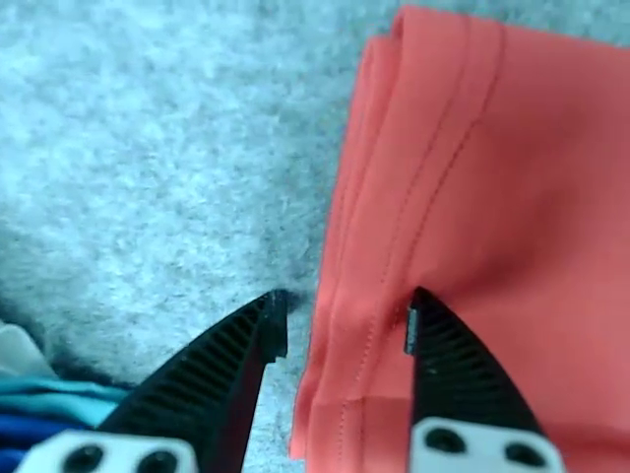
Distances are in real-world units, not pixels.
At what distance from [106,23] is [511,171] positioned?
0.087 metres

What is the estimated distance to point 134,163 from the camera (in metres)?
0.094

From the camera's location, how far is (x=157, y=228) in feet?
0.338

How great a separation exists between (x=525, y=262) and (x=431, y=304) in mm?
28

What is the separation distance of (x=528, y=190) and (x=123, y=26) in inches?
3.57

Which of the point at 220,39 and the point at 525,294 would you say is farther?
the point at 525,294

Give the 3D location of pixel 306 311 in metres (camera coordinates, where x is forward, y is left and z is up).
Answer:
(0.118, -0.001, -0.021)

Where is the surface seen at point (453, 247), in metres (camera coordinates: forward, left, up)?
(0.109, -0.037, -0.004)

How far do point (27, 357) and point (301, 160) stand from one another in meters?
0.088

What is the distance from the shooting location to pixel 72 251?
0.106 meters

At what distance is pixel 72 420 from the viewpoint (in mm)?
120

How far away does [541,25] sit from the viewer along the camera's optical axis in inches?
3.24

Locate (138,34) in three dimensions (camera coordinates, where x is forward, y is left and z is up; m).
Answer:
(0.080, 0.029, 0.035)

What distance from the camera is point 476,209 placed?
10.5 cm

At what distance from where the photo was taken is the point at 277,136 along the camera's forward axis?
0.302 feet

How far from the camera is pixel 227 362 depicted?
0.098m

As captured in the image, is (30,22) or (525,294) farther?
(525,294)

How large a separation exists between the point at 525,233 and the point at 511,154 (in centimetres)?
2.2

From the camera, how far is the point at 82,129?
0.090 metres

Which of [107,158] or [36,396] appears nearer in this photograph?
[107,158]

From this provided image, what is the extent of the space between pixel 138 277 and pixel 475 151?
84 millimetres
